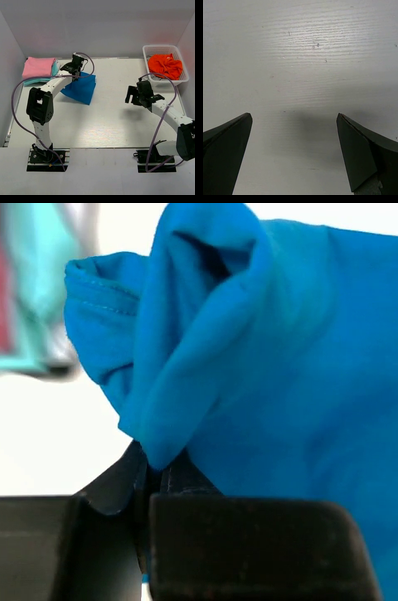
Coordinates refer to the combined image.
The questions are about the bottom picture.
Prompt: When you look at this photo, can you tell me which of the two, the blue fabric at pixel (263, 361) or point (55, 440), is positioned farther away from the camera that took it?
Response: Point (55, 440).

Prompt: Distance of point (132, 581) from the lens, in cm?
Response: 7.5 cm.

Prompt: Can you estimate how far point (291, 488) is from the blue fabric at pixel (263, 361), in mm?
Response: 76 mm.

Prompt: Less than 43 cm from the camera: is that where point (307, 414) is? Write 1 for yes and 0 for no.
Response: 1

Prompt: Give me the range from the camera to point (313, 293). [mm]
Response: 154 mm.

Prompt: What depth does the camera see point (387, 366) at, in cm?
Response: 17.3 cm.

